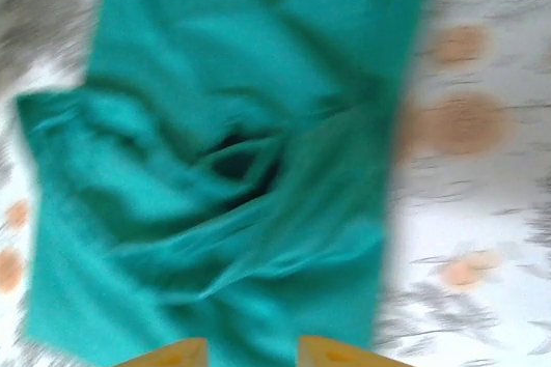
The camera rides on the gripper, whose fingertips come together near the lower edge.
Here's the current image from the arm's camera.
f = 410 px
**Question:** Operator question: how far should I jog the arm left/right and up/down to center on the shirt at pixel <236, 161>?
**Answer:** 0.6 cm to the left / 0.4 cm up

